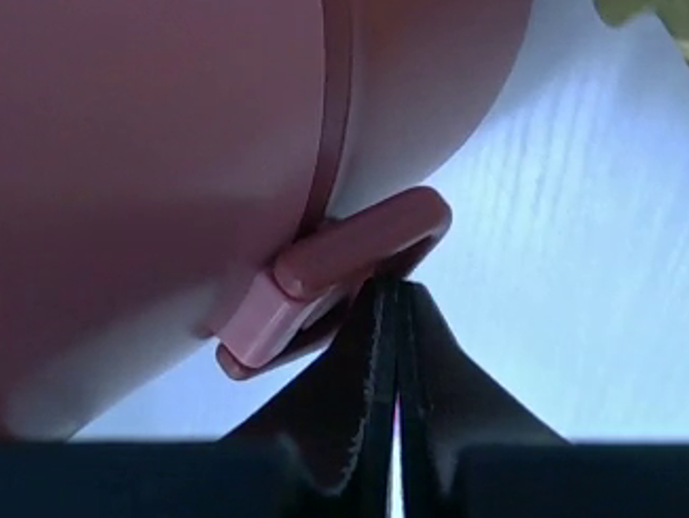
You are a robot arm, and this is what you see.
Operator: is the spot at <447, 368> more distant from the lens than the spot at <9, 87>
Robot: yes
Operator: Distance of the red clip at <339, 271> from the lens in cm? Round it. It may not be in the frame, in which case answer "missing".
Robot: 12
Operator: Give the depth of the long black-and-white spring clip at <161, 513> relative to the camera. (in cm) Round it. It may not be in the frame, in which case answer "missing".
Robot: missing
